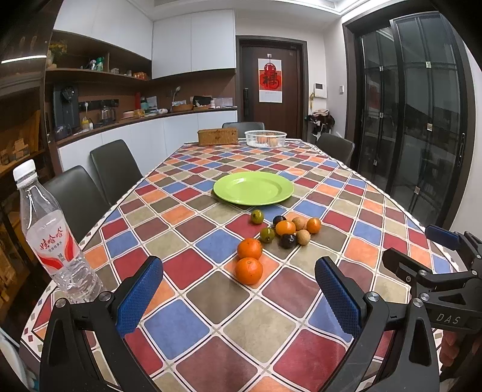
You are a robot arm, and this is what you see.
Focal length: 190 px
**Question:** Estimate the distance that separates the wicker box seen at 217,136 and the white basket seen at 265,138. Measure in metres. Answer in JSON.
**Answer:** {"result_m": 0.319}

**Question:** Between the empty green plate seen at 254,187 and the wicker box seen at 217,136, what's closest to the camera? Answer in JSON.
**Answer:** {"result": "empty green plate"}

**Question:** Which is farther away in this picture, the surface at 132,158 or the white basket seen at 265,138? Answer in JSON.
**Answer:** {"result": "surface at 132,158"}

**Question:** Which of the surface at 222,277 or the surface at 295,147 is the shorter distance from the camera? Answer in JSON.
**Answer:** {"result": "surface at 222,277"}

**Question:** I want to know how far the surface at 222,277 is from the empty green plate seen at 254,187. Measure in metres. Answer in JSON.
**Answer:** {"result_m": 0.320}

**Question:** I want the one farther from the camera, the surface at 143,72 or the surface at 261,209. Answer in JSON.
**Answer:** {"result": "surface at 143,72"}

